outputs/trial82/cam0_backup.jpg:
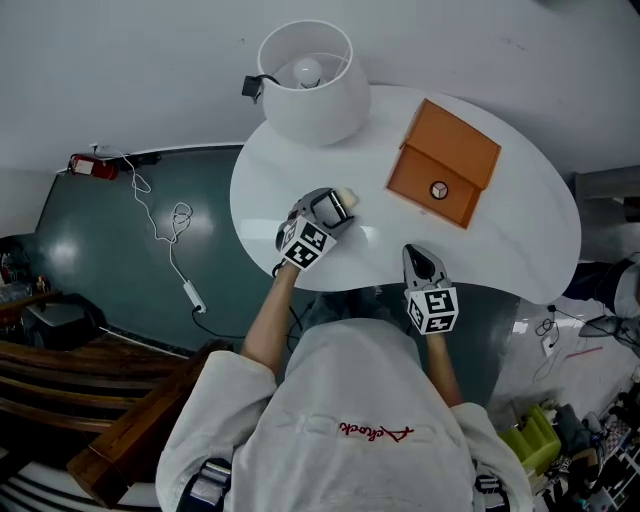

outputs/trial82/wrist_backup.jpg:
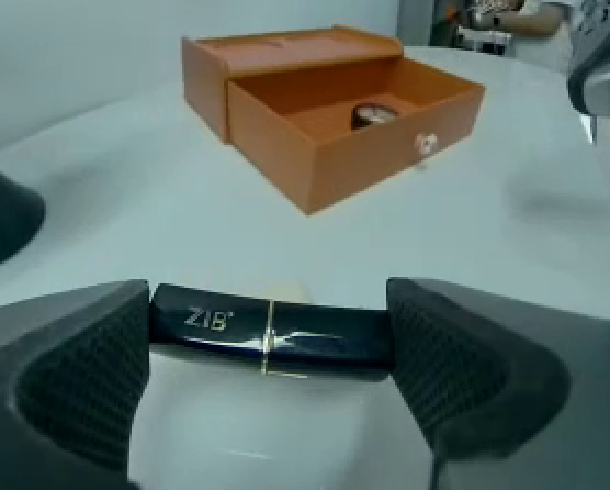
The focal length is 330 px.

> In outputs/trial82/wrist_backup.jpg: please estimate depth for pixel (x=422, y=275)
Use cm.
In camera coordinates, pixel (x=422, y=275) has a depth of 20.4 centimetres.
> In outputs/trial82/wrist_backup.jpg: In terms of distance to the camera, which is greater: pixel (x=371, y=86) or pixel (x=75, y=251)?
Between pixel (x=75, y=251) and pixel (x=371, y=86), the one that lies farther from the camera is pixel (x=371, y=86).
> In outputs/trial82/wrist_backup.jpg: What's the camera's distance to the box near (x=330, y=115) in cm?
The box near (x=330, y=115) appears at a camera distance of 34.3 centimetres.
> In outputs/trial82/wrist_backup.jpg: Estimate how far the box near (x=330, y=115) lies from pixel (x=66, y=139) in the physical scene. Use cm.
The 3D distance between pixel (x=66, y=139) and the box near (x=330, y=115) comes to 28.9 centimetres.
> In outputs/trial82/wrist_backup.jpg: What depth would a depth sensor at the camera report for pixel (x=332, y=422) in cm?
Looking through the camera, pixel (x=332, y=422) is about 14.6 centimetres away.
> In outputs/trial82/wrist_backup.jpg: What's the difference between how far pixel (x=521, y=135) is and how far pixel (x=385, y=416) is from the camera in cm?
The front-to-back separation from pixel (x=385, y=416) back to pixel (x=521, y=135) is 20.3 centimetres.
